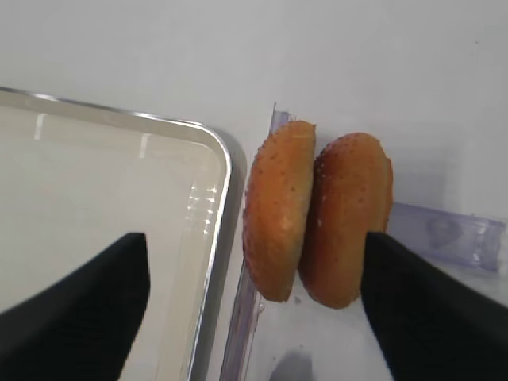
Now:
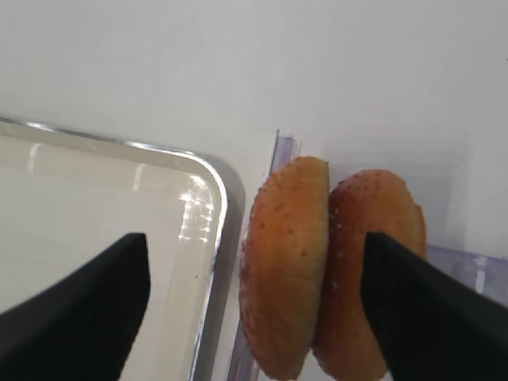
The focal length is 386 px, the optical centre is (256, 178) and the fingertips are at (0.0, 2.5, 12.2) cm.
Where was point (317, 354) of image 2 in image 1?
[306, 284]
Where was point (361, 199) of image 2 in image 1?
[342, 154]
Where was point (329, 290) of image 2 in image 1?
[315, 227]
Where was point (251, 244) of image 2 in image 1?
[252, 186]
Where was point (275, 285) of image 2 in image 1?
[270, 220]
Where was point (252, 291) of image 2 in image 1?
[252, 224]
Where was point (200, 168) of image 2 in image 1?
[207, 137]
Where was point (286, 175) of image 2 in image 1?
[281, 133]
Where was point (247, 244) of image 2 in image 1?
[249, 188]
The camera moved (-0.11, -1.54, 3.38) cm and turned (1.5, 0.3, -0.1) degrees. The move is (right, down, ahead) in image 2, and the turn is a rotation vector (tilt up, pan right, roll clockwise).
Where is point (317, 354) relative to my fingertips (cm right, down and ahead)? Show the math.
Match in image 1: (306, 284)
Lens distortion: small
Corrected for the turn = (306, 284) rotated by (-1.5, -0.3, 0.1) degrees = (304, 295)
Parallax in y = 295 - 354 = -59 px
Pixels from centre = 295 - 178 = 117 px
Depth = (focal length * move down - pixels from centre * move ahead) / parallax = (386 * (-1.54) - 117 * 3.38) / (-59) = (-594.44 - 395.46) / (-59) = -989.9 / (-59) = 16.8 cm
Right of the camera = (x - centre x) * depth / focal length = (317 - 256) * 16.8 / 386 = 2.7 cm
Down from the camera = (y - centre y) * depth / focal length = (354 - 178) * 16.8 / 386 = 7.7 cm
Offset = (right, down, depth) - fingertips = (2.7, 7.7, 16.8) - (0.0, 2.5, 12.2) = (2.7, 5.2, 4.6) cm
Between the fingers? no
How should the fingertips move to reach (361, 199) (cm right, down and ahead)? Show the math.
Match in image 1: (342, 154)
Lens distortion: small
Corrected for the turn = (342, 154) rotated by (-1.5, -0.3, 0.1) degrees = (340, 164)
Parallax in y = 164 - 199 = -35 px
Pixels from centre = 164 - 178 = -14 px
Depth = (focal length * move down - pixels from centre * move ahead) / parallax = (386 * (-1.54) - (-14) * 3.38) / (-35) = (-594.44 - (-47.32)) / (-35) = -547.12 / (-35) = 15.6 cm
Right of the camera = (x - centre x) * depth / focal length = (361 - 256) * 15.6 / 386 = 4.2 cm
Down from the camera = (y - centre y) * depth / focal length = (199 - 178) * 15.6 / 386 = 0.8 cm
Offset = (right, down, depth) - fingertips = (4.2, 0.8, 15.6) - (0.0, 2.5, 12.2) = (4.2, -1.7, 3.4) cm
Between the fingers? no
